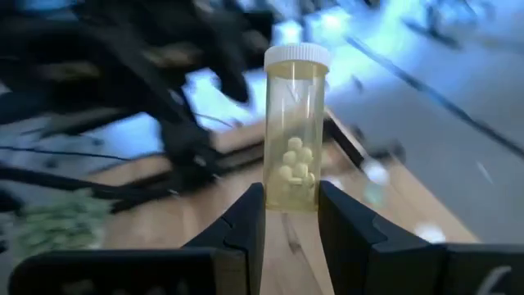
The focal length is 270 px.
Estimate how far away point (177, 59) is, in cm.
19.6
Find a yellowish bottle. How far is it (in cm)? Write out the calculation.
Position in the image: (295, 61)
Endpoints: (296, 210), (297, 43)
Apparent size = sqrt((297 - 296)^2 + (210 - 43)^2) = 167 px
True size: about 6.2 cm
Distance = focal length * true size / apparent size = 270 * 6.2 / 167 = 10.0 cm
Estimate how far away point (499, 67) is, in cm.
221.9
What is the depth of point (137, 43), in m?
0.186
